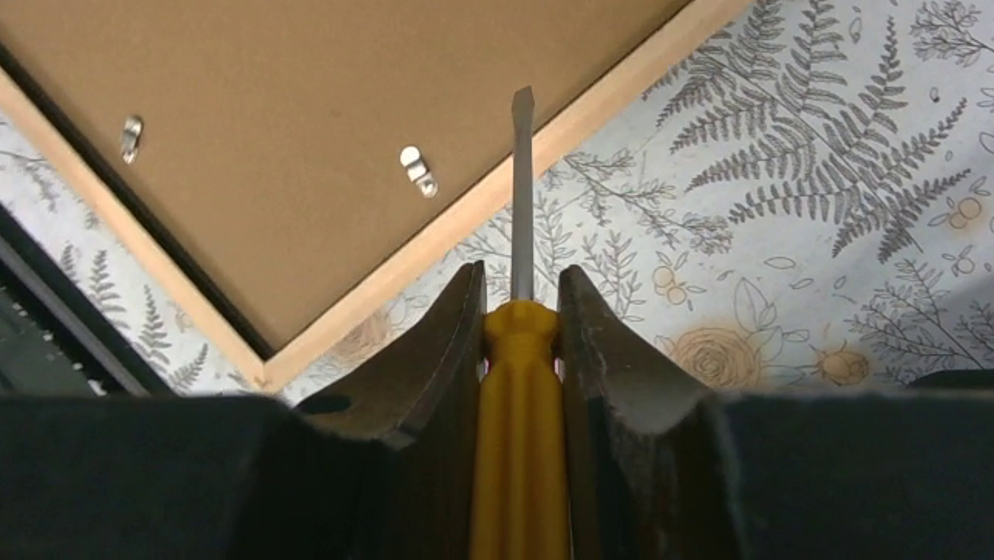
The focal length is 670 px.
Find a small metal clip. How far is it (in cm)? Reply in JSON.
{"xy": [411, 161], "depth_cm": 29.2}
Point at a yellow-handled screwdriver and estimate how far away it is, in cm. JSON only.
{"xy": [521, 494], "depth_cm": 9.7}
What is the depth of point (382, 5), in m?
0.278
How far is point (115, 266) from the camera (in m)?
0.344
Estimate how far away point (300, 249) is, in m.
0.312
